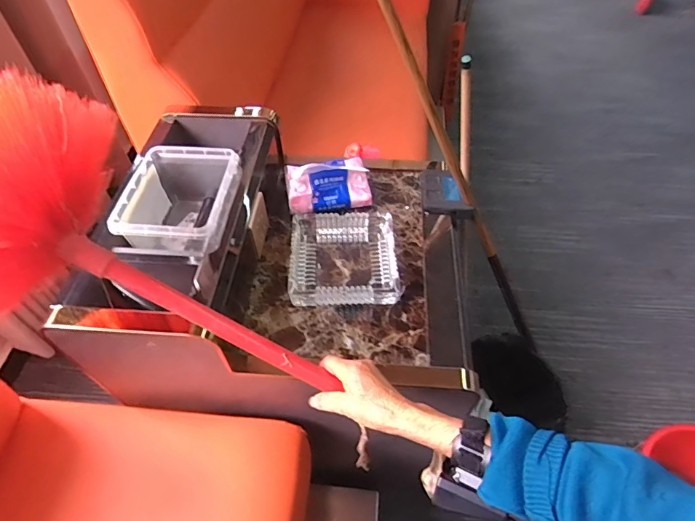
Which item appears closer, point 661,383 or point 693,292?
point 661,383

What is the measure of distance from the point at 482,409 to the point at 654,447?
43.9 centimetres

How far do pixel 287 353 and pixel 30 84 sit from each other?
13.20 inches

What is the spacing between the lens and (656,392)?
1.417 metres

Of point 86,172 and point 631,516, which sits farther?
point 86,172

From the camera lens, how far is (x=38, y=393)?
1.404 metres

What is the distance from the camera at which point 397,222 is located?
800 mm

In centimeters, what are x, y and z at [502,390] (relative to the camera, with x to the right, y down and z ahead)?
(41.8, 35.0, 117.4)

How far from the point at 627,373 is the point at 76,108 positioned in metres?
1.661

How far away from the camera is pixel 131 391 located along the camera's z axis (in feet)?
2.286

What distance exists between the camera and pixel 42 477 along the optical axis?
0.646m

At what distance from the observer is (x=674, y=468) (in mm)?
1151

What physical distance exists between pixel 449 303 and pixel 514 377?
1.866 ft

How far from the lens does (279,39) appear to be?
4.559 feet

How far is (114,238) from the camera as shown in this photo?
2.133 ft

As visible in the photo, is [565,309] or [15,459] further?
[565,309]

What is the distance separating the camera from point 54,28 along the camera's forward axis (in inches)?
49.54

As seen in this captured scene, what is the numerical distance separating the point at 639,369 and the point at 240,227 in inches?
56.47

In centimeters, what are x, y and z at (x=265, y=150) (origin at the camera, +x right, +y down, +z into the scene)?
(-15.3, -20.3, 80.6)

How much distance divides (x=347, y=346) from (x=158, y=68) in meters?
0.608

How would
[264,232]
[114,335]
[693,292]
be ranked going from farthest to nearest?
[693,292] > [264,232] > [114,335]

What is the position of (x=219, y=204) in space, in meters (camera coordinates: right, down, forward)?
(-0.195, -0.084, 0.658)

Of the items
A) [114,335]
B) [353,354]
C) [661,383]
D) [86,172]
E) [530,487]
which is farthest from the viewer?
[661,383]
